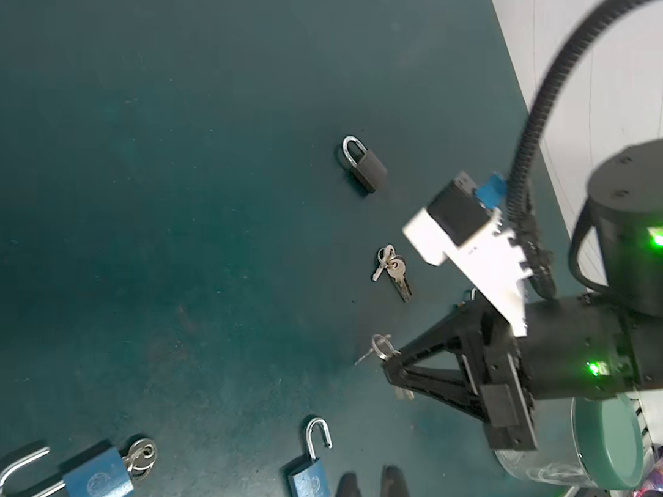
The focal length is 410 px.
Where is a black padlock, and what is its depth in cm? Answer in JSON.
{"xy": [367, 169], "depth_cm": 38.3}
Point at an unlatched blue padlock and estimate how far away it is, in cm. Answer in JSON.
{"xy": [306, 477], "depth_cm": 27.1}
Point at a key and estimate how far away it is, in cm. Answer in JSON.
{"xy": [396, 268], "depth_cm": 38.1}
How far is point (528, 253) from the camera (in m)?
0.232
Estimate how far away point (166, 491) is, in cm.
22.7
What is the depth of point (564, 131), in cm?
70.0
